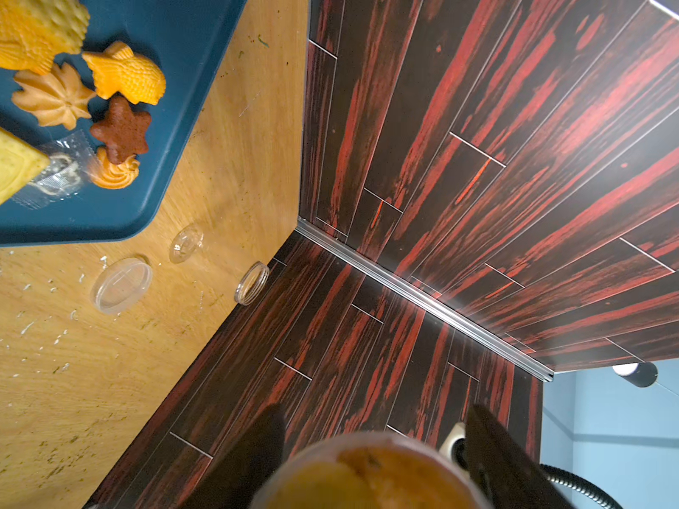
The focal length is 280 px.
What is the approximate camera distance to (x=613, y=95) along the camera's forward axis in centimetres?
32.0

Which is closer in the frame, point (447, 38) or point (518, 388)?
point (447, 38)

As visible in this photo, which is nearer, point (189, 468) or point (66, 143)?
point (66, 143)

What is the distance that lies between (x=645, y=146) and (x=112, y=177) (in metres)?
0.61

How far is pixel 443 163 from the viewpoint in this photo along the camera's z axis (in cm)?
51.6

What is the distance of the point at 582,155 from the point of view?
38.3 cm

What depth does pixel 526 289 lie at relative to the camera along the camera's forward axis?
2.081ft

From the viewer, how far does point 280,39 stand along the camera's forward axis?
402 mm

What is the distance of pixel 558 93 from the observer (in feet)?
1.15

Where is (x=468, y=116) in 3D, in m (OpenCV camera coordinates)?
(0.205, -0.204, 0.433)

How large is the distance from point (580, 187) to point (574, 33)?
0.21 meters

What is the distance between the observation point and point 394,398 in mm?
758

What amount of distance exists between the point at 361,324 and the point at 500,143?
0.57 metres

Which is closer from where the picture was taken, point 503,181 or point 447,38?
point 447,38

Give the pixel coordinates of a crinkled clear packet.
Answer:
(54, 180)

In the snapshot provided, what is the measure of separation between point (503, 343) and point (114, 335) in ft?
3.08

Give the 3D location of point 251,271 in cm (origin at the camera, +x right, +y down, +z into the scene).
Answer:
(-12.4, 2.3, 42.9)

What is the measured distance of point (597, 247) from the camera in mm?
467
